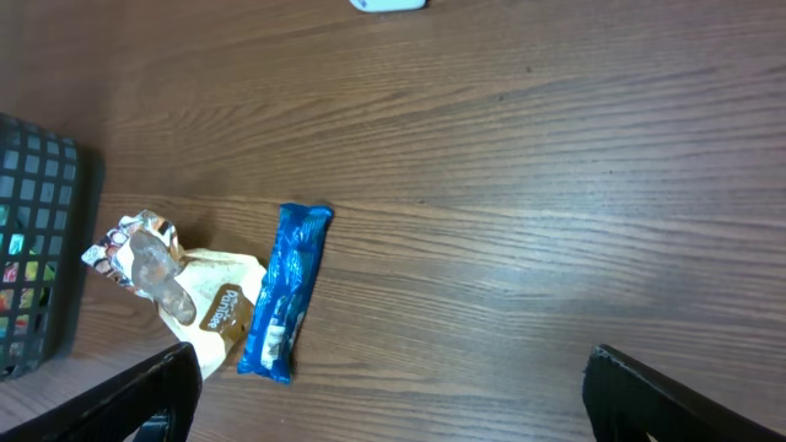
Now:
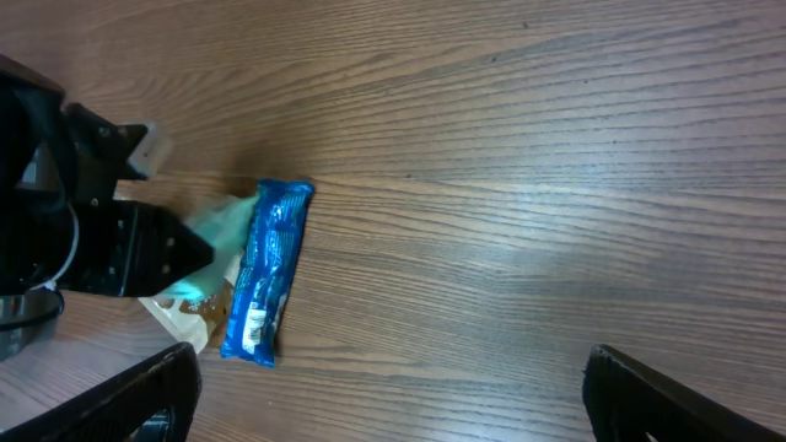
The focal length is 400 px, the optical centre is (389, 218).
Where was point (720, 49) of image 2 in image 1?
[701, 92]
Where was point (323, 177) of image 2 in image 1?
[342, 202]
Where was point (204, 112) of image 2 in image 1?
[232, 142]
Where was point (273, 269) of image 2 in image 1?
[294, 287]
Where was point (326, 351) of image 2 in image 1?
[339, 368]
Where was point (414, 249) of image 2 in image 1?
[426, 270]
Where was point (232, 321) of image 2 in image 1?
[252, 336]
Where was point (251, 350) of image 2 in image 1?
[268, 365]
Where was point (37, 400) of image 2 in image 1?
hidden
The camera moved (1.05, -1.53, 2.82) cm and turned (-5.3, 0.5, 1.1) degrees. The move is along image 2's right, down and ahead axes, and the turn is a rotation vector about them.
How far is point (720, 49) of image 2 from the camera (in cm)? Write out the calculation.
Match in image 1: (701, 92)
Lens distortion: small
With the camera's turn undone = (701, 92) rotated by (5.3, -0.5, -1.1) degrees = (703, 45)
Disparity in x = 703 - 720 = -17 px
Pixels from centre = 703 - 389 = 314 px
Depth = (focal length × move right - pixels from centre × move ahead) / disparity = (400 × 1.05 - 314 × 2.82) / (-17) = (420 - 885.48) / (-17) = -465.48 / (-17) = 27.4 cm
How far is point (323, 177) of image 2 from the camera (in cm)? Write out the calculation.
Match in image 1: (342, 202)
Lens distortion: small
With the camera's turn undone = (342, 202) rotated by (5.3, -0.5, -1.1) degrees = (337, 166)
Disparity in x = 337 - 323 = 14 px
Pixels from centre = 337 - 389 = -52 px
Depth = (focal length × move right - pixels from centre × move ahead) / disparity = (400 × 1.05 - (-52) × 2.82) / 14 = (420 - (-146.64)) / 14 = 566.64 / 14 = 40.5 cm
